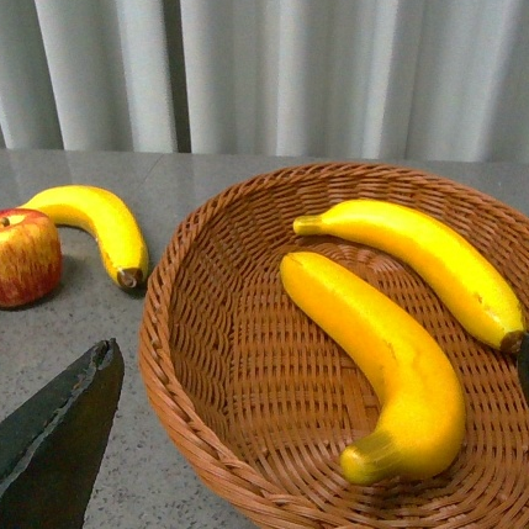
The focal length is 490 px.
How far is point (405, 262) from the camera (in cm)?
37.6
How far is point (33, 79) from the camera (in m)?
0.643
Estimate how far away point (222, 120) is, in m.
0.638
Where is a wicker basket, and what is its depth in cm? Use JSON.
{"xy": [255, 393], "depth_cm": 27.1}
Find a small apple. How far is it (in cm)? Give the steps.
Pixel: (9, 248)
Edges: (0, 210), (21, 305)
Size in pixels = sqrt((21 - 0)**2 + (305 - 210)**2) = 97 px
True size ~ 7.3 cm
Depth = focal length * true size / size in pixels = 490 * 7.3 / 97 = 36.9 cm
